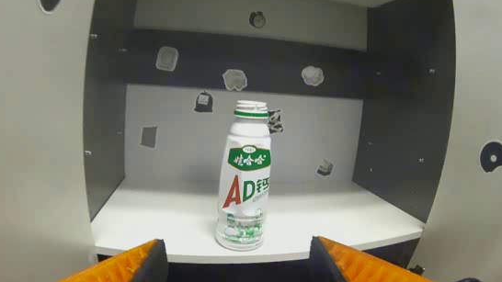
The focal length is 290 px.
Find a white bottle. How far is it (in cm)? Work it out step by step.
Pixel: (244, 176)
Edges: (220, 173), (270, 178)
Apparent span = √((270 − 220)² + (178 − 173)²) = 50 px
True span ≈ 5.3 cm
Distance from the camera = focal length × true span ÷ apparent span = 290 × 5.3 ÷ 50 = 30.7 cm
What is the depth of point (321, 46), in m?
0.580
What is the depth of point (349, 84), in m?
0.594
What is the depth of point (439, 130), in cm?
35.7
